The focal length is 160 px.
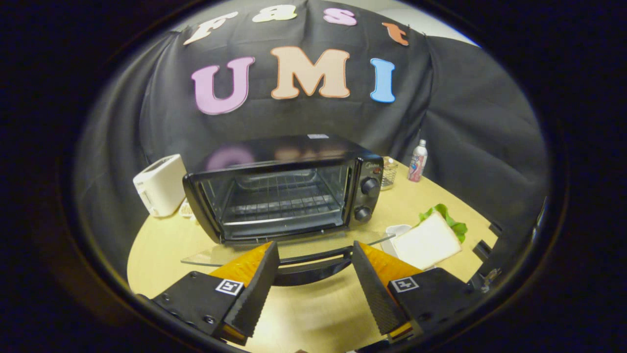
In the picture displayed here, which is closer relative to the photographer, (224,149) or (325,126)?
(224,149)

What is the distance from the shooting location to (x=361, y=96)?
637mm

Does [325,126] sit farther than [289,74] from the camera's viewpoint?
Yes

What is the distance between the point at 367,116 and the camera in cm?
70.0

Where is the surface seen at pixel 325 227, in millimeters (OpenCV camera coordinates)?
(15, 101, 309)

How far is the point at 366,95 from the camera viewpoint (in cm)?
63.9

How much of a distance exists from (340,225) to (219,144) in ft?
2.091

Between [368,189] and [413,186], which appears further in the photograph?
[413,186]

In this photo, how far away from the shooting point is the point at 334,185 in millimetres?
330

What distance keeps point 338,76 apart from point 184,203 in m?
0.820

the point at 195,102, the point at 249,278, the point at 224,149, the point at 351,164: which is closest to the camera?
the point at 249,278

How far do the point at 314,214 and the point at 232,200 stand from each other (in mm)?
194

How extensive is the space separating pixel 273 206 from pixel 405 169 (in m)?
0.621

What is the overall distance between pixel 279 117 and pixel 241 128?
0.171m

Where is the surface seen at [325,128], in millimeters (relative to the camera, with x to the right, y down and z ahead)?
(38, -284, 688)

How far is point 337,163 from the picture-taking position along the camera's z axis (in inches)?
9.58

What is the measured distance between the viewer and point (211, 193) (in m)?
0.233

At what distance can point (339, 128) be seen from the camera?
27.76 inches

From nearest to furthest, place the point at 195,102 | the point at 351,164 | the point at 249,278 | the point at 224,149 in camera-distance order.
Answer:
the point at 249,278 → the point at 351,164 → the point at 224,149 → the point at 195,102

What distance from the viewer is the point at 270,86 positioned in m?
0.524

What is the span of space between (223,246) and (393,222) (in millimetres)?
407

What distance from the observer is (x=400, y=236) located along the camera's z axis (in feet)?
0.874

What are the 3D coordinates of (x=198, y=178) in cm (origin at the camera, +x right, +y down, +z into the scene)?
(-17.7, -0.7, 19.0)
